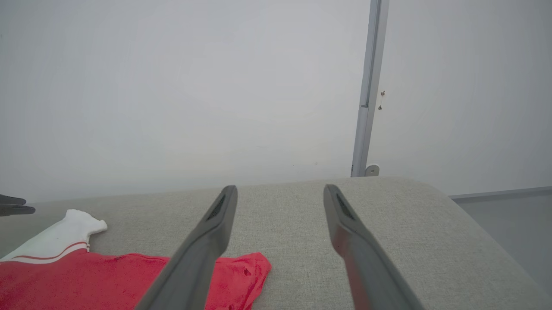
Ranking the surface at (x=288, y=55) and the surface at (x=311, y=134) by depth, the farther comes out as the surface at (x=311, y=134).
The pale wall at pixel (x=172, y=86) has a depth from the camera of 19.3 inches.
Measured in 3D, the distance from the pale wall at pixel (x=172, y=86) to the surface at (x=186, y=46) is 3.7 inches.
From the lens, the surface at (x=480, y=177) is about 29.5 inches away.
